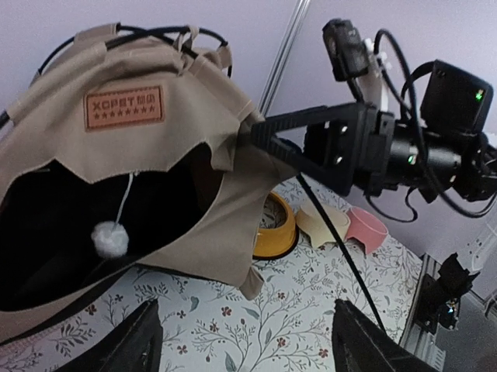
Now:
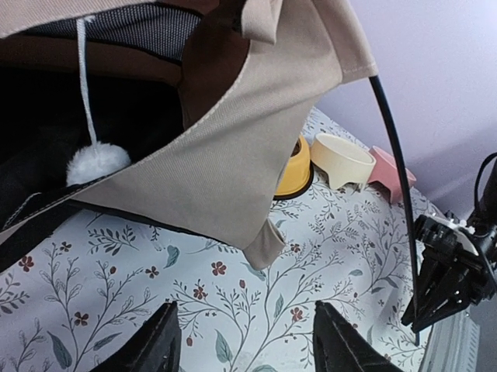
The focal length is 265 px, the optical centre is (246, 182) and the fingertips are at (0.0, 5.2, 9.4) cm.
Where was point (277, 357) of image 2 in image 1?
[267, 370]
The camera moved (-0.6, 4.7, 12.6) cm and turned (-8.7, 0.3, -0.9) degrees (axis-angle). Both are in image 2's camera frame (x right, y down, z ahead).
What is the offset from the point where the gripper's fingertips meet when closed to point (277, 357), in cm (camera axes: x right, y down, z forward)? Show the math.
In image 1: (267, 370)
Lens distortion: too large to triangulate
Depth by eye ≈ 21.0 cm
Right of the camera ≈ 2.9 cm
Down from the camera ≈ 16.4 cm
Offset = (right, down, depth) − fingertips = (2.9, 16.4, 21.0) − (0.0, 5.2, 9.4) = (2.9, 11.2, 11.6) cm
Is that point where the fingertips would close? no
